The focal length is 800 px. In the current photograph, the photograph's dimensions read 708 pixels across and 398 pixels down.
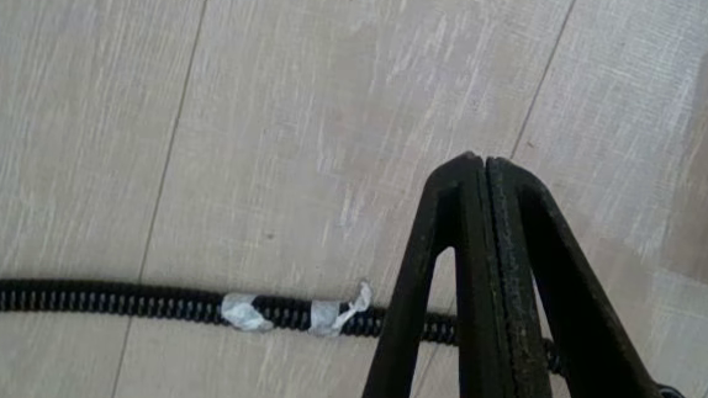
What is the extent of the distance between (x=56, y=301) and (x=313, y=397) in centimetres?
18.9

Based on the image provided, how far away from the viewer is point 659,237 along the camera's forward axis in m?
0.532

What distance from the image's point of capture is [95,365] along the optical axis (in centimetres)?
57.7

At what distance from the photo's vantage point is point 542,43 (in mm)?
489

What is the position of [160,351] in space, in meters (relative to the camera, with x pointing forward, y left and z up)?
(0.571, 0.135, -0.108)

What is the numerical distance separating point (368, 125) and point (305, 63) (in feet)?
0.180

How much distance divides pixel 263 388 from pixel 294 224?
0.131 m

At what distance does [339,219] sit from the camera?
21.01 inches

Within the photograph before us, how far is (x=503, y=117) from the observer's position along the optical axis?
19.95 inches

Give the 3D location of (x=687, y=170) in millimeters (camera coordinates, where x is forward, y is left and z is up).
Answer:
(515, -222, 19)

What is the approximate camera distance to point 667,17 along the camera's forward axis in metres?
0.481

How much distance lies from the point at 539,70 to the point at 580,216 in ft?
0.340

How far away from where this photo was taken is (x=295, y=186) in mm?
526

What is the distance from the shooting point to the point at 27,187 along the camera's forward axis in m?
0.531

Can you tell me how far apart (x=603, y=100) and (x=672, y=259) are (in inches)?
5.02

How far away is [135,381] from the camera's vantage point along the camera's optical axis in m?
0.581

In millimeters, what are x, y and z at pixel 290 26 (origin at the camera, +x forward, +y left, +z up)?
(491, 37, 104)

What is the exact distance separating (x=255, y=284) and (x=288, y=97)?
13.2 centimetres
